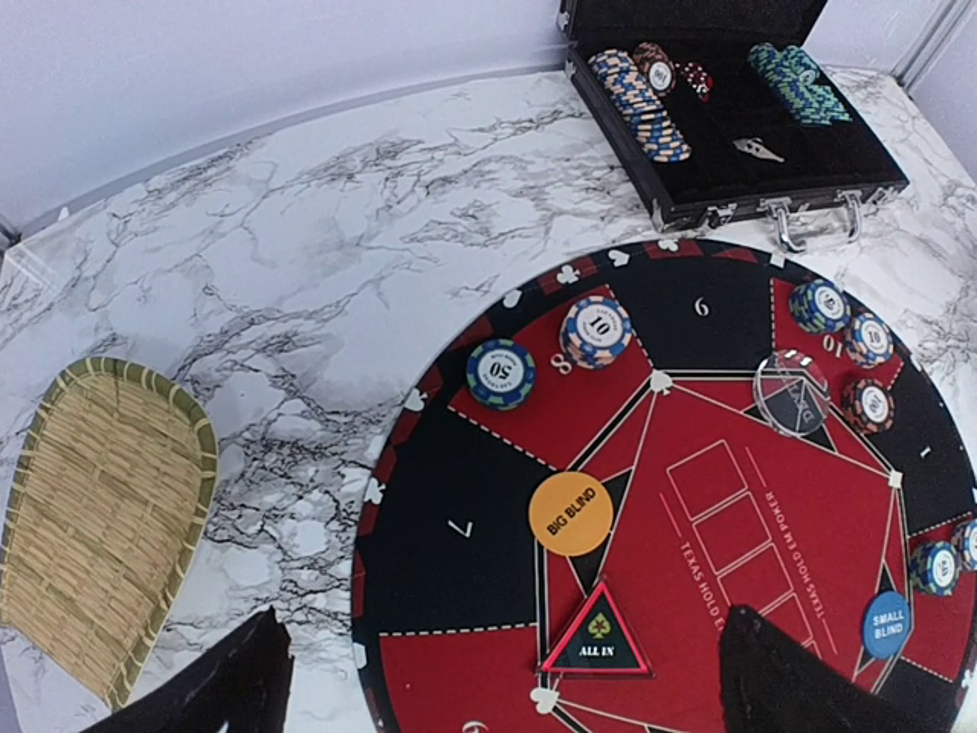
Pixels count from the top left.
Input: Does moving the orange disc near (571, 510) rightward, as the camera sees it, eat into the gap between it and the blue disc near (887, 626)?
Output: yes
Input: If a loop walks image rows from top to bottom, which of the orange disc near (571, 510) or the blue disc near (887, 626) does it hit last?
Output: the blue disc
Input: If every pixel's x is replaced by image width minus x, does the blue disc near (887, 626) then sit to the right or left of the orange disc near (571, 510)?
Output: left
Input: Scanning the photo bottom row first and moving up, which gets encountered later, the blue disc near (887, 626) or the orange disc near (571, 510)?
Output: the orange disc
